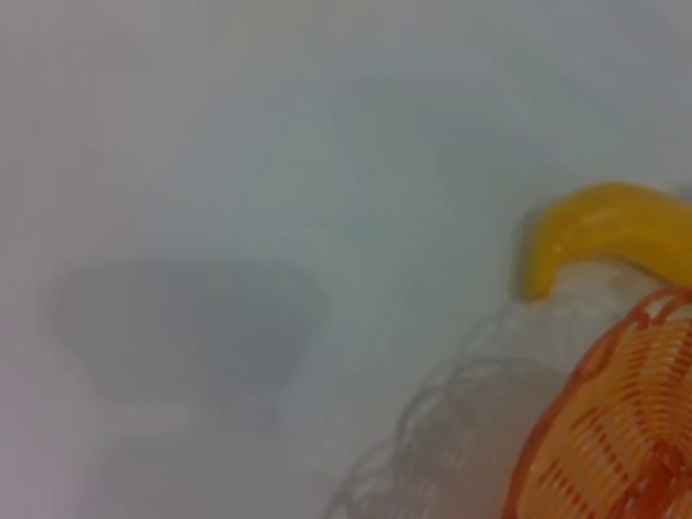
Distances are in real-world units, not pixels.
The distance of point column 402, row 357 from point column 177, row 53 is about 21 centimeters.
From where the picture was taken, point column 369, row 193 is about 36 centimeters away.
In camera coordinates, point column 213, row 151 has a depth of 34 centimeters.
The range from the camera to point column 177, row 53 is 37 centimeters.
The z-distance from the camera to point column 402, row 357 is 31 centimeters.
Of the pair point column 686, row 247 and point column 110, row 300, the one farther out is point column 686, row 247.
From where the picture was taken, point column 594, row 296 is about 37 centimeters away.
